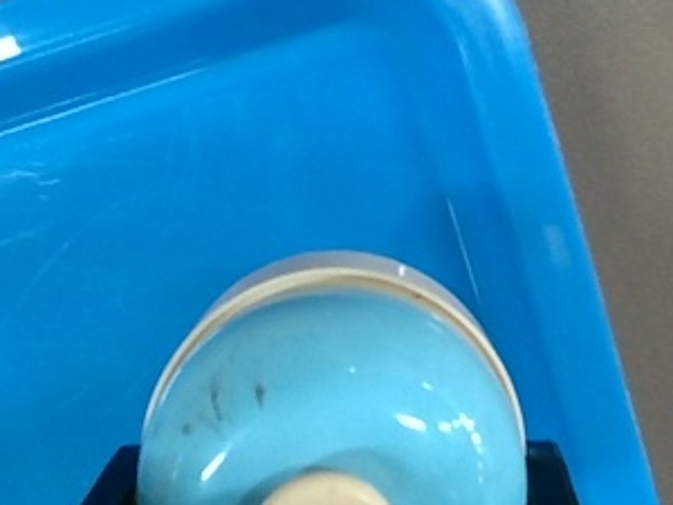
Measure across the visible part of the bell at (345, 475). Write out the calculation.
Physical size ≈ 5.7 cm
Endpoints: (140, 475), (523, 475)
Size in pixels = 523 − 140 = 383 px
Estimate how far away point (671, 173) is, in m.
0.206
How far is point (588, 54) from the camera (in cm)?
20.3
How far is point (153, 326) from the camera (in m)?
0.211
